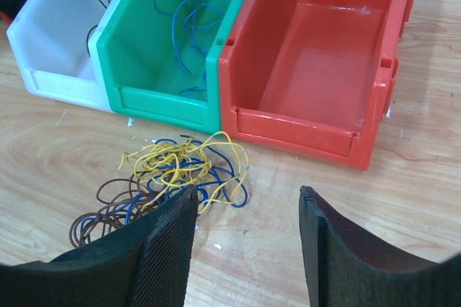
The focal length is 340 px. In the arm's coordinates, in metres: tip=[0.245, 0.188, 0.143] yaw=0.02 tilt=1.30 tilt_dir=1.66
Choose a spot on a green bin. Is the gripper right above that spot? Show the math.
Green bin: pixel (152, 67)
Going straight down, the gripper lands at: (297, 243)
Gap right in the image ≈ -0.138 m
Gap up in the image ≈ 0.179 m
Image right, in the arm's axes = (cos(yaw), sin(yaw)) = (cos(0.02), sin(0.02)) = (1.000, 0.020)
Image up, in the arm's axes = (-sin(yaw), cos(yaw)) = (-0.020, 1.000)
Move = gap right · image right + gap up · image up = -0.138 · (1.000, 0.020) + 0.179 · (-0.020, 1.000) = (-0.142, 0.176) m
Goal = tip + move = (0.245, 0.188) + (-0.142, 0.176) = (0.103, 0.364) m
Length of the move = √((-0.142)² + 0.176²) = 0.226 m
Lined up (within 0.02 m)? 0.226 ≥ 0.02, so no
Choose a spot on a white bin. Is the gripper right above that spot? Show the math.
White bin: pixel (63, 11)
Going straight down, the gripper lands at: (297, 243)
Gap right in the image ≈ -0.241 m
Gap up in the image ≈ 0.250 m
Image right, in the arm's axes = (cos(yaw), sin(yaw)) = (cos(0.02), sin(0.02)) = (1.000, 0.020)
Image up, in the arm's axes = (-sin(yaw), cos(yaw)) = (-0.020, 1.000)
Move = gap right · image right + gap up · image up = -0.241 · (1.000, 0.020) + 0.250 · (-0.020, 1.000) = (-0.246, 0.245) m
Goal = tip + move = (0.245, 0.188) + (-0.246, 0.245) = (-0.001, 0.433) m
Length of the move = √((-0.246)² + 0.245²) = 0.347 m
Lined up (within 0.02 m)? 0.347 ≥ 0.02, so no
